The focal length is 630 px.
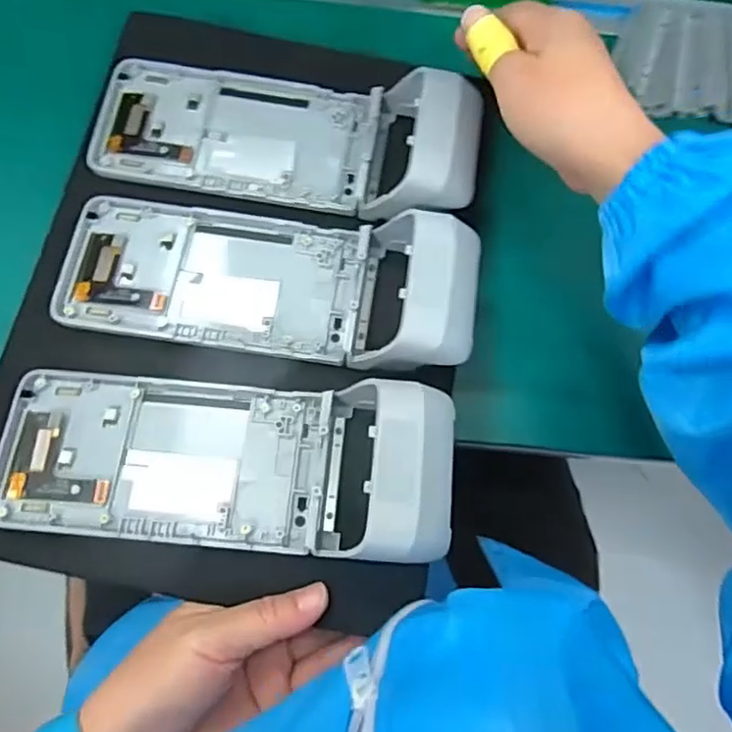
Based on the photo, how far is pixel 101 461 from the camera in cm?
31.8

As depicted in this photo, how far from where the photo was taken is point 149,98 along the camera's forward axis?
0.385 meters

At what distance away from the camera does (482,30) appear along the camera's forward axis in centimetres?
31.7

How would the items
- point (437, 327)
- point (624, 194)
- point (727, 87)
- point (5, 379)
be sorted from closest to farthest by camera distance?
point (624, 194), point (437, 327), point (5, 379), point (727, 87)

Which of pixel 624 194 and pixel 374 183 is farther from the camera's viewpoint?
pixel 374 183

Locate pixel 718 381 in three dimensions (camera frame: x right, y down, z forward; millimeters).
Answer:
(147, 6, 263)

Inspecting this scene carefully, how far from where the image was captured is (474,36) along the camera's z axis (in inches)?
12.56

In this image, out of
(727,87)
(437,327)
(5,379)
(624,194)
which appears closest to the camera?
(624,194)

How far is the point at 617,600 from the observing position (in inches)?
20.89

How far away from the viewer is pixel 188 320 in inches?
13.59

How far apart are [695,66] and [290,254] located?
1.005 feet

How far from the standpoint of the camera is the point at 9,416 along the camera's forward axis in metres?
0.324

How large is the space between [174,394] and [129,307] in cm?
5.7

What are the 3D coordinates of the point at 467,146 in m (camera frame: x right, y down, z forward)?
(0.056, -0.121, 0.344)

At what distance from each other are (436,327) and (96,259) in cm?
19.9

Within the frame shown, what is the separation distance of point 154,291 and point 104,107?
0.426 ft

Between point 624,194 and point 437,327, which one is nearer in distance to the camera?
point 624,194

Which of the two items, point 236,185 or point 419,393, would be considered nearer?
point 419,393

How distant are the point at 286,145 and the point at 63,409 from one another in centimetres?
19.8

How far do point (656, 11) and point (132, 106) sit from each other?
36.1cm

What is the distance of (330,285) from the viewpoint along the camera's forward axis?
1.167ft

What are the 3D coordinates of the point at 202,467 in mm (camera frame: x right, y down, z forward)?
(-83, 51, 318)

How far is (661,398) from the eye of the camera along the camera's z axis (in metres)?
0.283
